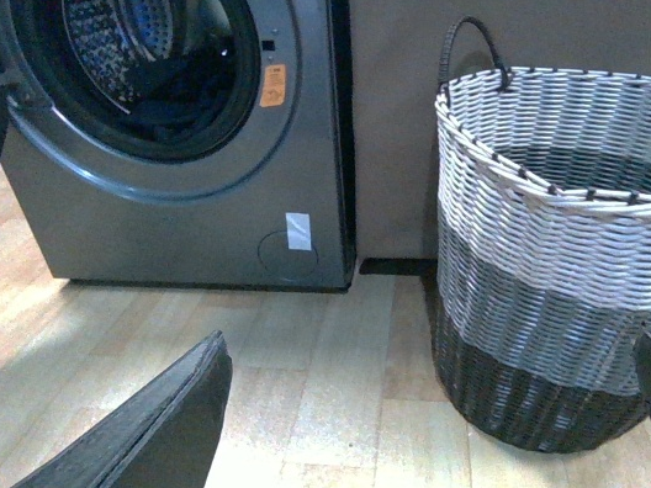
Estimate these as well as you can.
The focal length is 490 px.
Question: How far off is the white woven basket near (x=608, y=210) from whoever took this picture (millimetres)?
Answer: 429

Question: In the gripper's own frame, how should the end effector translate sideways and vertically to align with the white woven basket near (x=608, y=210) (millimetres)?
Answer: right 191, down 131

